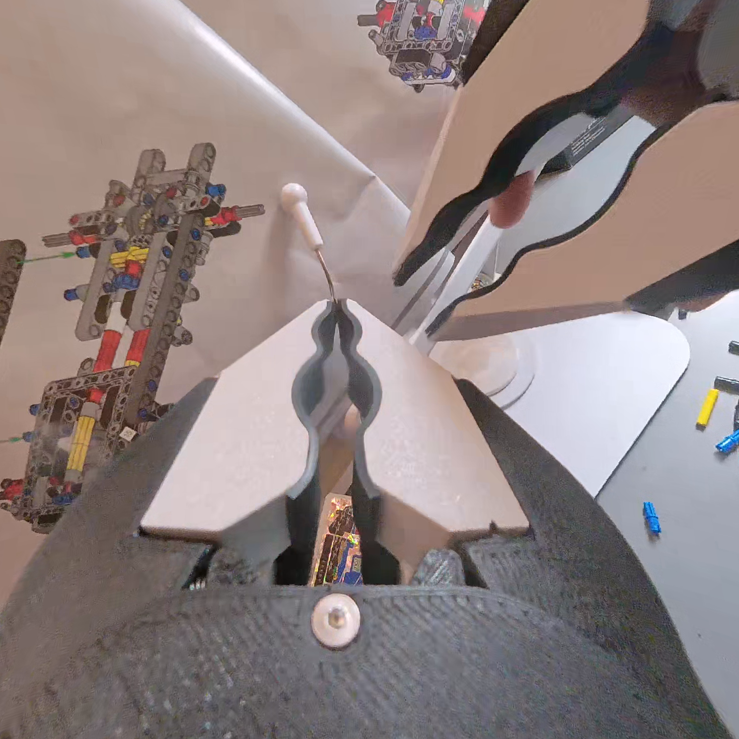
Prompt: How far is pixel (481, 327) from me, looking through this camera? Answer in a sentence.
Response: Judging by eye, pixel (481, 327) is 12.7cm from the camera.

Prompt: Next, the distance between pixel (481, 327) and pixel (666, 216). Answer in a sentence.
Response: Pixel (481, 327) and pixel (666, 216) are 5.3cm apart.

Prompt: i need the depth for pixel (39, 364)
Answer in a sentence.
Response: The distance between the lens and pixel (39, 364) is 13.0cm.

